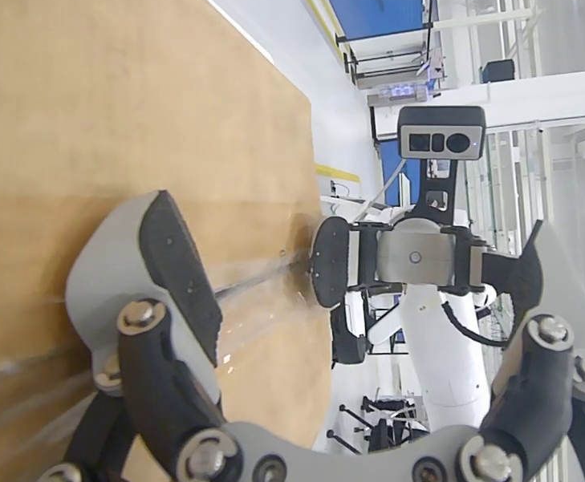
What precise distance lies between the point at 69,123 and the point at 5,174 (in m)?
0.021

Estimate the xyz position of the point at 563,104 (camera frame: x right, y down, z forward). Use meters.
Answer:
(3.839, -1.927, 4.796)

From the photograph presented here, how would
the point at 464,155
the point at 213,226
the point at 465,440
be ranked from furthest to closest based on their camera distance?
the point at 464,155
the point at 213,226
the point at 465,440

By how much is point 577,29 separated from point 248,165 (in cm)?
695.2

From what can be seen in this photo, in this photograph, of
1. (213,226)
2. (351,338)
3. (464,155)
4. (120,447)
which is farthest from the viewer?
(351,338)

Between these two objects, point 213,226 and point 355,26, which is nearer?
point 213,226

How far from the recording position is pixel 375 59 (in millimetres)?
4986

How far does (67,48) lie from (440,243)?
0.235 metres

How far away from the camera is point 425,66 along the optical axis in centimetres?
504.5

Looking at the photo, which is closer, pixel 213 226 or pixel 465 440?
pixel 465 440

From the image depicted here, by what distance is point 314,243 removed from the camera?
23.4cm

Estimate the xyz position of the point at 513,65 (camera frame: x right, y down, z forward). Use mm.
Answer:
(3260, -2600, 5061)

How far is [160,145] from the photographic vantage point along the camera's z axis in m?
0.130

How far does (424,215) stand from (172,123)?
23.4 cm

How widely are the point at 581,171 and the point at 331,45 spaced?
4.766m

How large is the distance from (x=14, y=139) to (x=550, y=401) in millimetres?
119

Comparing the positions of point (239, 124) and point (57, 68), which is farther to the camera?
point (239, 124)

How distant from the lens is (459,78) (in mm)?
5447

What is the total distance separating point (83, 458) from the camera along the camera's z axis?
0.268 ft

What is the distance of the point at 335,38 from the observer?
412.6cm

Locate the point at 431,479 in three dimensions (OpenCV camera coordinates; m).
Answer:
(0.023, 0.040, 0.064)

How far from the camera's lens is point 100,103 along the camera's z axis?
0.347 feet

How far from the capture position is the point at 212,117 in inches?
6.28
